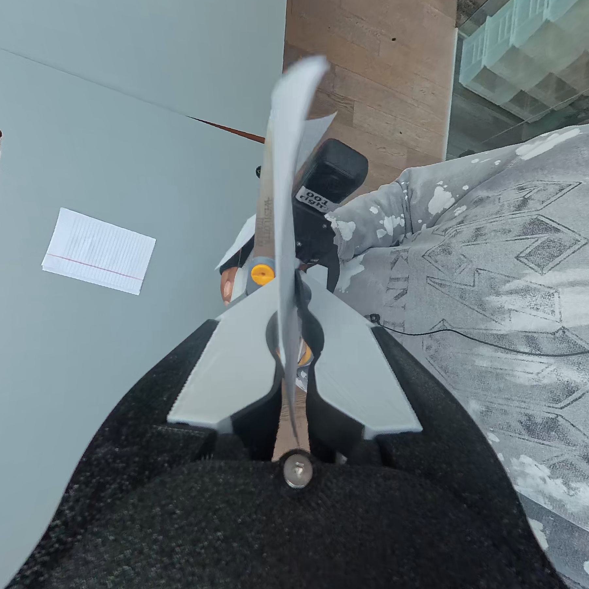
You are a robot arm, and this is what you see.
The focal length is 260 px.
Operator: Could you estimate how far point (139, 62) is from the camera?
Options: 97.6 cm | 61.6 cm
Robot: 61.6 cm
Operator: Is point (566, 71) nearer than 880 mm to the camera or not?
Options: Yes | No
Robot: No
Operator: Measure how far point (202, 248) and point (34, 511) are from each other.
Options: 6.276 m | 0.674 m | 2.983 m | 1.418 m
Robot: 0.674 m
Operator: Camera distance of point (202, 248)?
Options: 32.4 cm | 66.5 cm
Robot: 66.5 cm
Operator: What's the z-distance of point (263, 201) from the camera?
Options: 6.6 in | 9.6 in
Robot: 6.6 in
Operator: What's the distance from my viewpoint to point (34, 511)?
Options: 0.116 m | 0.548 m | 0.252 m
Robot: 0.548 m
